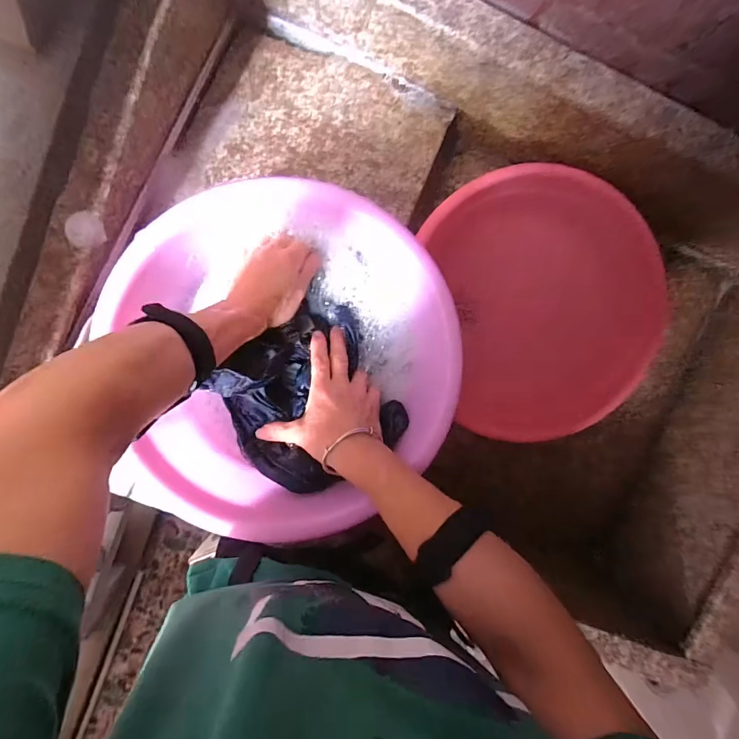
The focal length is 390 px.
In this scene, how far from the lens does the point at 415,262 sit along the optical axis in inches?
16.02

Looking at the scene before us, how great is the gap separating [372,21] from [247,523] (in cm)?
54.4

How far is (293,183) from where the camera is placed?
0.389 meters

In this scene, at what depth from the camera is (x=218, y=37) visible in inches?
18.74

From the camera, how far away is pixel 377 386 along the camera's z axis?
1.470ft

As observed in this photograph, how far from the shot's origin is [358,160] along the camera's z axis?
498mm

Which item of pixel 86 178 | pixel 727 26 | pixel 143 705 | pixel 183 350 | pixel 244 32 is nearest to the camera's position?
pixel 143 705

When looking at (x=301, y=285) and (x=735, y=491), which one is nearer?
(x=301, y=285)

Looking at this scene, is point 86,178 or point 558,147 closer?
point 86,178

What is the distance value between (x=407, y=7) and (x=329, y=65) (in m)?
0.167

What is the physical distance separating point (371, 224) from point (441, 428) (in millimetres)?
221

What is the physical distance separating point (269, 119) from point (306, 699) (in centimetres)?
56.3

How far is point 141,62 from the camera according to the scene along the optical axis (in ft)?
1.215

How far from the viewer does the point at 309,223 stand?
1.336 feet

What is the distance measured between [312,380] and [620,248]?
0.442 m

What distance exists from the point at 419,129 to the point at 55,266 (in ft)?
1.469

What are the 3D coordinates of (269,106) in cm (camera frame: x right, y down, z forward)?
(-12.5, -32.8, 48.7)

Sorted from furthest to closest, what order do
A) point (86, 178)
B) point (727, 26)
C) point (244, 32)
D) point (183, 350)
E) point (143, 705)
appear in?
point (244, 32) > point (86, 178) > point (727, 26) > point (183, 350) > point (143, 705)

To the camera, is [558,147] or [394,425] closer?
[394,425]

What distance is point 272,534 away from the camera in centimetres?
36.6

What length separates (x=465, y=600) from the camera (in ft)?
0.883

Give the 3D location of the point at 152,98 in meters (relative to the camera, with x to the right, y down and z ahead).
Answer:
(-0.223, -0.279, 0.401)

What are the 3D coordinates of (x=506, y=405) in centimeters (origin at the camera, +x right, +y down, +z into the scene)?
(25.2, 6.7, 71.9)
